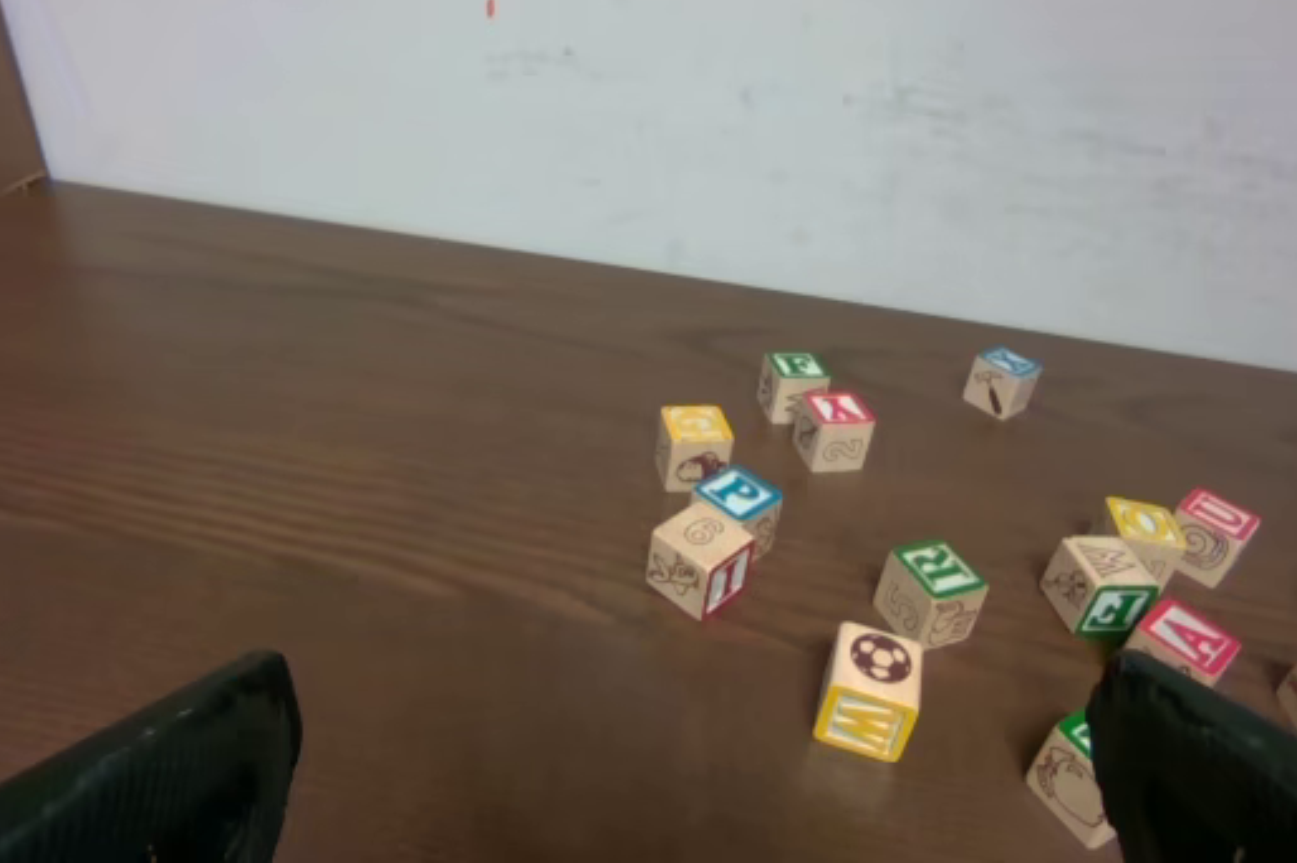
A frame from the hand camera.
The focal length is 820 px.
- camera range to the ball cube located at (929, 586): 32 cm
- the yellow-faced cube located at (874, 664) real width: 3 cm
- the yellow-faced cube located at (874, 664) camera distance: 28 cm
